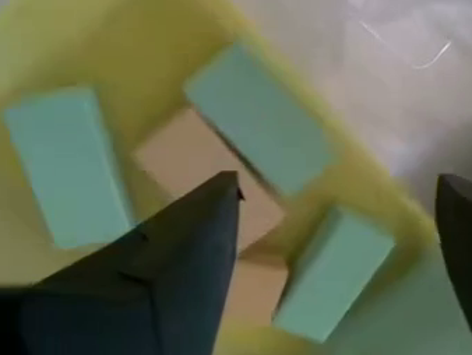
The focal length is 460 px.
Tell me how much farther the gripper must advance to line up with the yellow tray located at column 23, row 31.

around 0.074 m

Does the yellow tray located at column 23, row 31 lie left or right of the jaws?

left

Quick one: in the hand's frame, is the yellow tray located at column 23, row 31 up or down from the tool line, and how far?

0.026 m up

